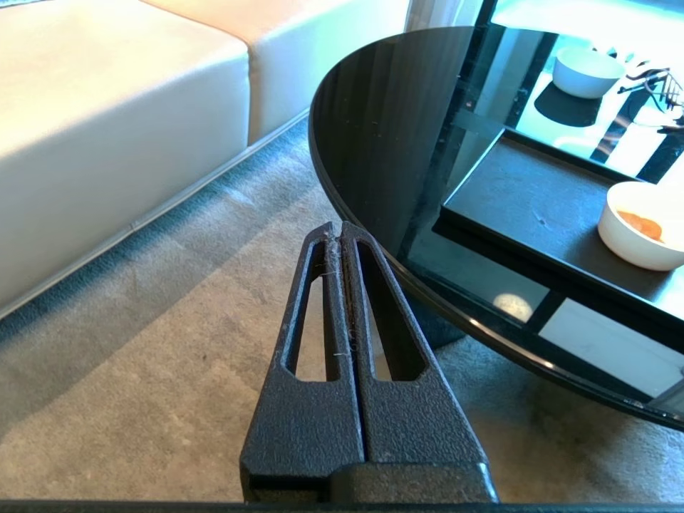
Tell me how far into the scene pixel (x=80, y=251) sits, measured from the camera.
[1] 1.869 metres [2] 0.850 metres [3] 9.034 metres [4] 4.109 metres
2
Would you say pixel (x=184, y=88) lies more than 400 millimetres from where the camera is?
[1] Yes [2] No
1
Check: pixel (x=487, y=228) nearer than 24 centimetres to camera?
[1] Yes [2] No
2
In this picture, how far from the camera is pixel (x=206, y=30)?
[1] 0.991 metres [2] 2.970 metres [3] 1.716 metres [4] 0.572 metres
1
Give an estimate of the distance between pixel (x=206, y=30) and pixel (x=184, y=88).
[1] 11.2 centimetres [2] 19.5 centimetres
2
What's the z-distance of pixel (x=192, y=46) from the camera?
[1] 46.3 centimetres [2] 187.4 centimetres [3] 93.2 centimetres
3
